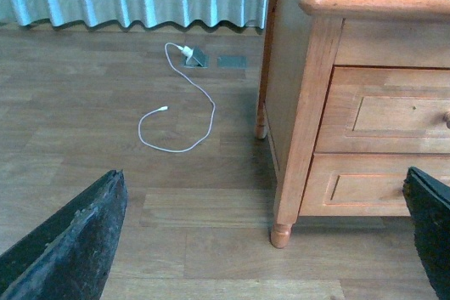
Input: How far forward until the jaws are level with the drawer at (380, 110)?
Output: Looks like 344 mm.
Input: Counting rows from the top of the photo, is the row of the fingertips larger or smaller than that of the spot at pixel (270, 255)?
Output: The row number is smaller for the fingertips.
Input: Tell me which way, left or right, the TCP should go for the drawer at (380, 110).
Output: Right, as far as I can tell.
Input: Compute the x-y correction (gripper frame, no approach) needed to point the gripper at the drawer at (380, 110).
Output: Move 212 mm to the right and 165 mm down.
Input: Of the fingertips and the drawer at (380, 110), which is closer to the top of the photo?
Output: The drawer at (380, 110) is nearer the top of the photo than the fingertips.
